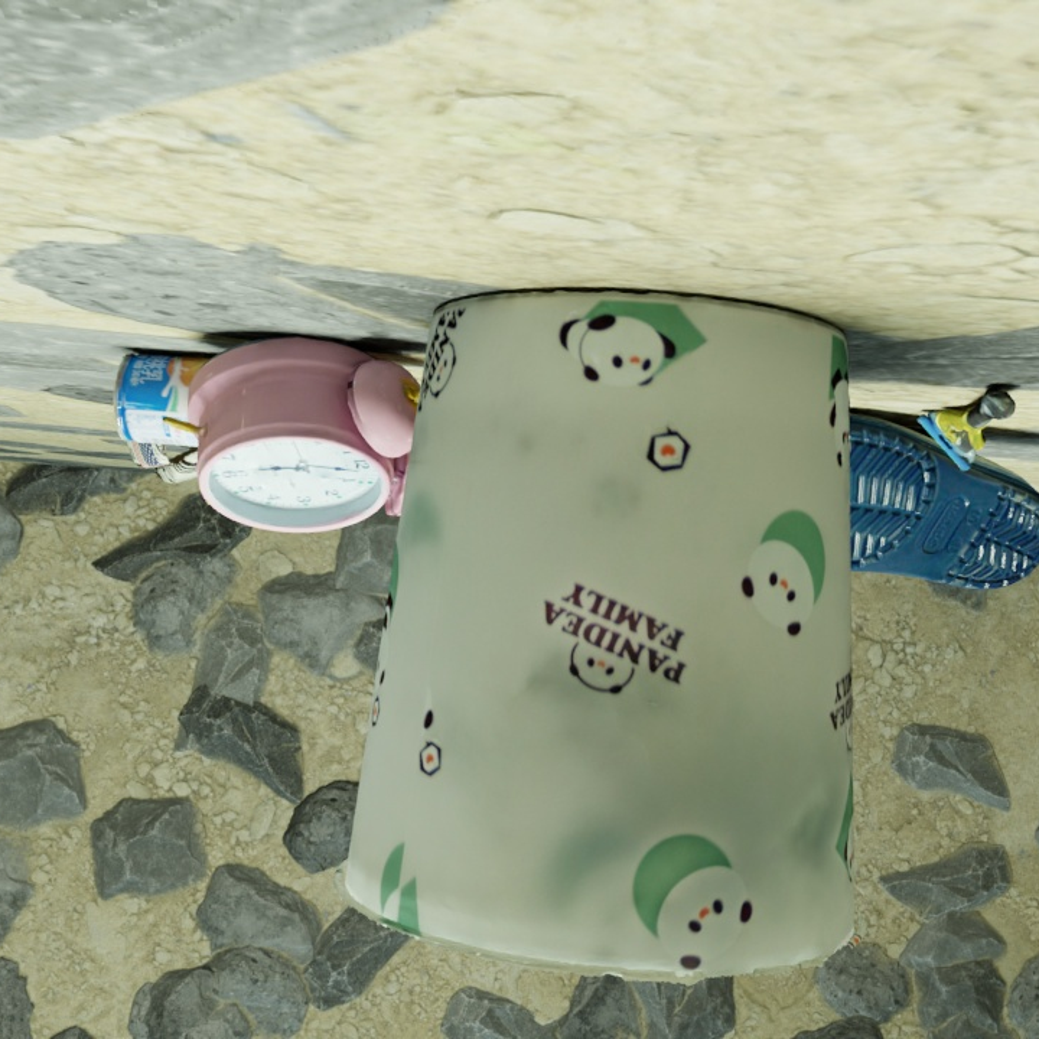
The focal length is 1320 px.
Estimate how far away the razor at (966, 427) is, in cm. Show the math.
Opposite edges: (944, 453), (1015, 386)
Physical size parallel to the image plane ≈ 5.4 cm
Size in pixels = √((1015 - 944)² + (453 - 386)²) = 98 px
Distance = focal length · physical size / size in pixels = 1320 · 5.4 / 98 = 72.7 cm
